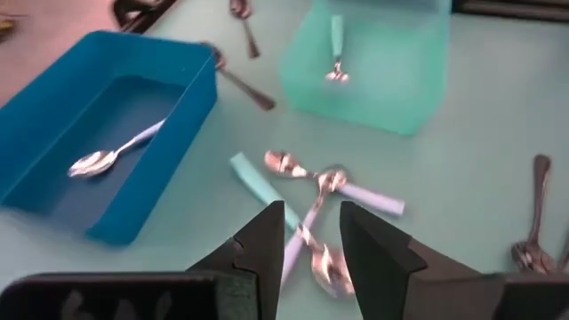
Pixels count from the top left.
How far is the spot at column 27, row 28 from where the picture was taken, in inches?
82.3 in

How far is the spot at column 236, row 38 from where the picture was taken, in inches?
18.6 in

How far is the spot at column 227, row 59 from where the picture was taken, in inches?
17.5 in

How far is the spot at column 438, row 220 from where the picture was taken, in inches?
11.3 in

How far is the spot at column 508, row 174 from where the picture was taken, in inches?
12.4 in

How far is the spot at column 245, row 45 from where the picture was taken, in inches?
18.2 in

